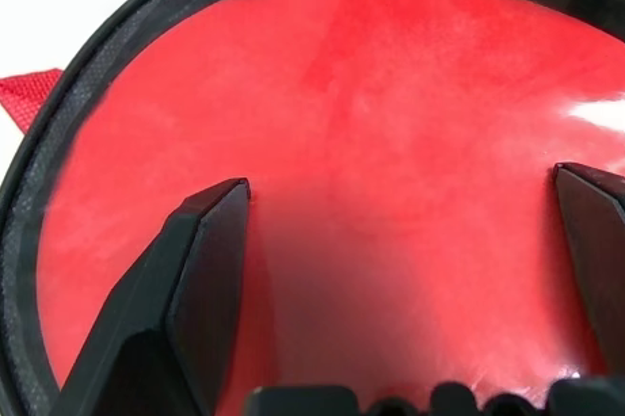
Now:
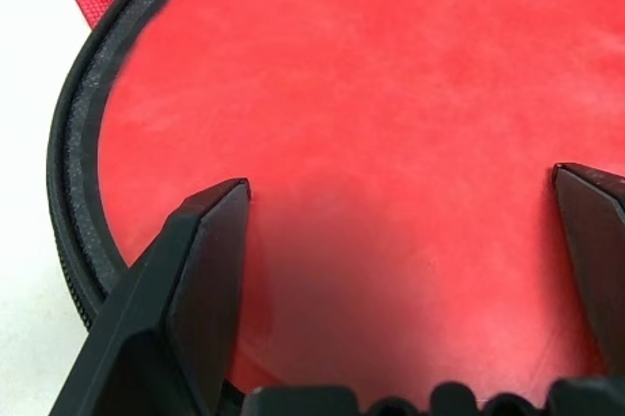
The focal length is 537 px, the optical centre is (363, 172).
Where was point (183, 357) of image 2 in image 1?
on the gripper
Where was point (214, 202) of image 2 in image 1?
on the gripper
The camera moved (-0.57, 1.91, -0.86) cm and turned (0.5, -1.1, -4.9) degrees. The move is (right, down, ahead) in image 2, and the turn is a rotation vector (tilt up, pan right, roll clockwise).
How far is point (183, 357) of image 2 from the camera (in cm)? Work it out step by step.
Match in image 1: it moves with the camera, so can't triangulate
Depth ≈ 7.9 cm
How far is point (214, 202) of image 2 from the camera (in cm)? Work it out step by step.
Match in image 1: it moves with the camera, so can't triangulate
Depth ≈ 10.0 cm
